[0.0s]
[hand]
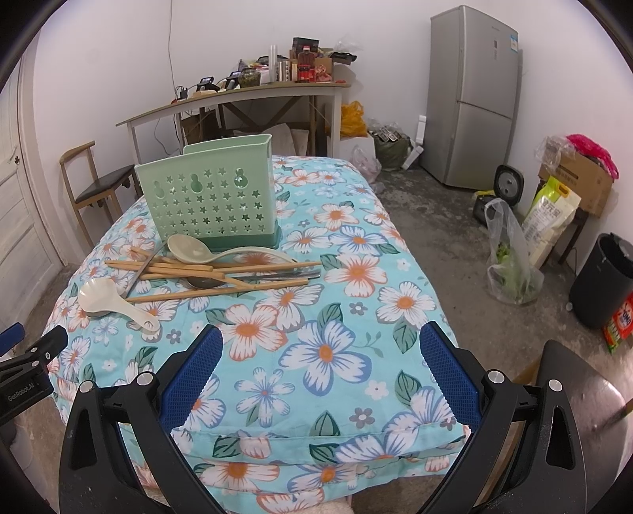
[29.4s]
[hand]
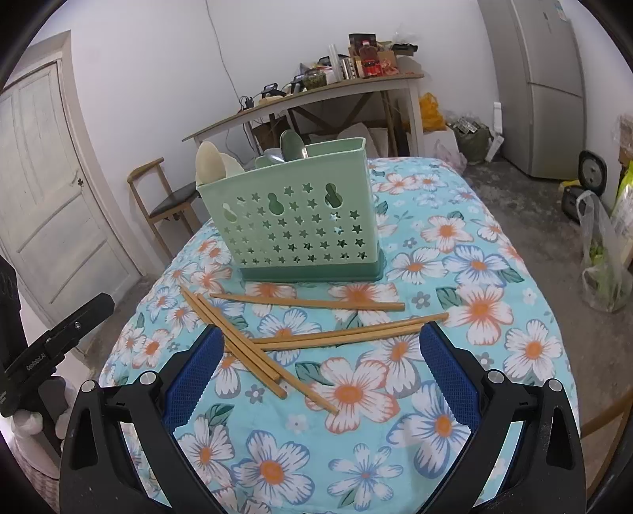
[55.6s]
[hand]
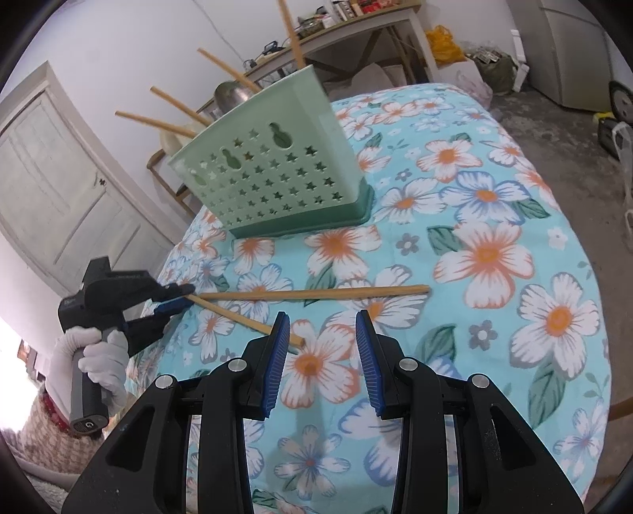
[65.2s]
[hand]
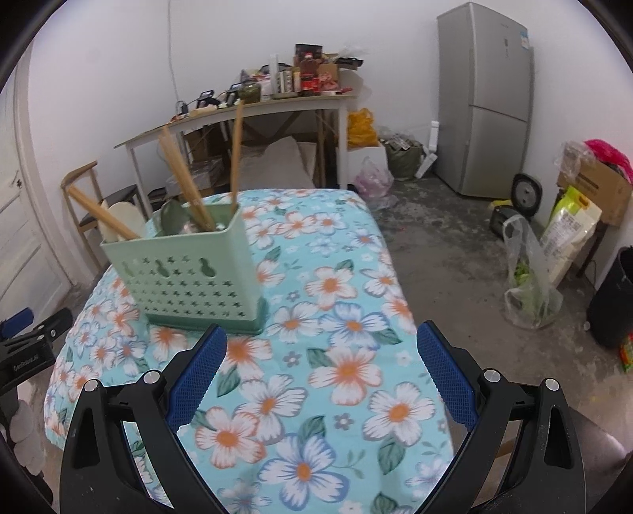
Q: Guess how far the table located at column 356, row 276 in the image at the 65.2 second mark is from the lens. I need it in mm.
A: 324 mm
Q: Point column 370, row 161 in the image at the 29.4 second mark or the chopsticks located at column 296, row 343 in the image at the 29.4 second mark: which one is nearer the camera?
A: the chopsticks located at column 296, row 343 in the image at the 29.4 second mark
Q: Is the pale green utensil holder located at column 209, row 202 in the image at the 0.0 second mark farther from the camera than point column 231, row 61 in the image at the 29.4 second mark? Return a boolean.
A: false
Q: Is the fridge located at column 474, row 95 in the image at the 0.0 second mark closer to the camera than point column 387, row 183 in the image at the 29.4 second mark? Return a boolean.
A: false
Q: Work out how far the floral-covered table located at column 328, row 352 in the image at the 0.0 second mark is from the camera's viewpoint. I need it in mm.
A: 202 mm
